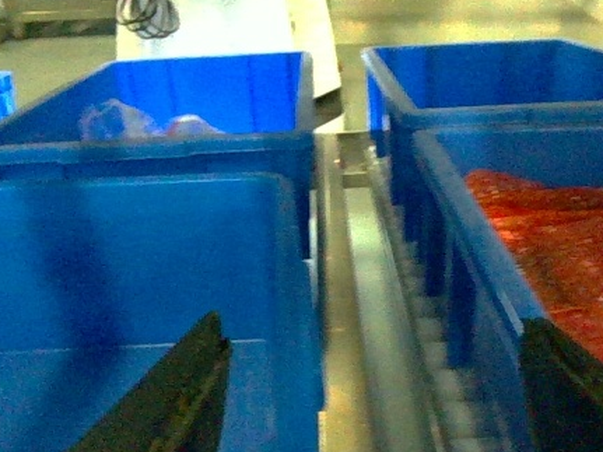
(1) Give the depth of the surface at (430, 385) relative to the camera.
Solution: 449 millimetres from the camera.
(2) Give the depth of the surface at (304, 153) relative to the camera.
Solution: 525 millimetres from the camera.
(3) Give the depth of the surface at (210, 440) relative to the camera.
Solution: 88 millimetres from the camera.
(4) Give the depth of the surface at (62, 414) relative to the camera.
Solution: 428 millimetres from the camera.
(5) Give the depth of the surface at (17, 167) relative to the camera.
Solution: 527 millimetres from the camera.
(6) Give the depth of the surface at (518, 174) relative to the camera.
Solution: 521 millimetres from the camera.
